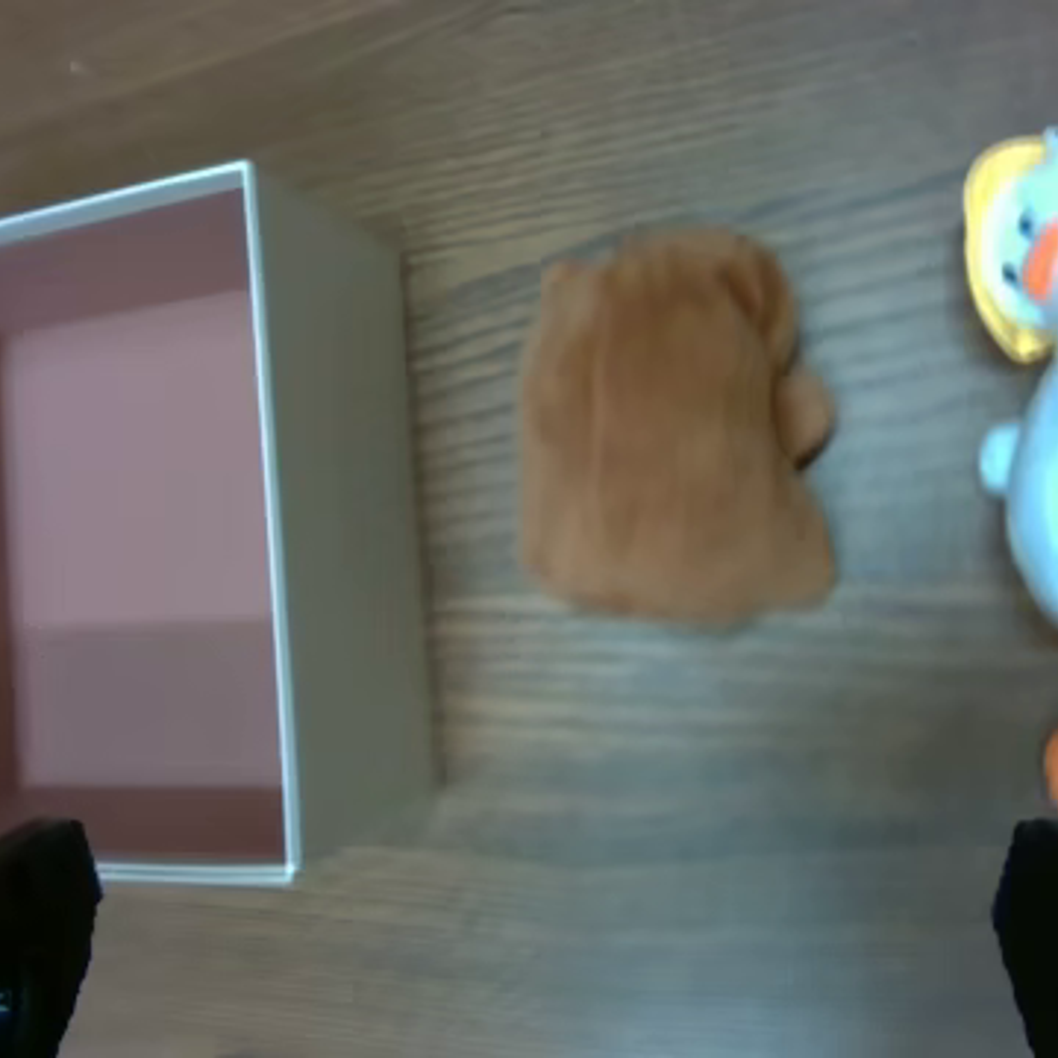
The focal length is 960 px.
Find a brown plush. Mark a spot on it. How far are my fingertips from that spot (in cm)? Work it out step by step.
Where the fingertips would meet: at (530, 875), depth ~ 9.5 cm
Brown plush: at (674, 409), depth ~ 22.5 cm
Ahead = object depth - fingertip depth = 22.5 - 9.5 = 13.0 cm
Right of the fingertips ~ 3.4 cm
Down from the fingertips ~ -6.2 cm
Total distance = sqrt(ahead**2 + right**2 + down**2) = sqrt(13.0**2 + 3.4**2 + (-6.2)**2) = 14.8 cm
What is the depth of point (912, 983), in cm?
28.0
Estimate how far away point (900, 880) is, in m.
0.282
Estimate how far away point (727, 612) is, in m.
0.250
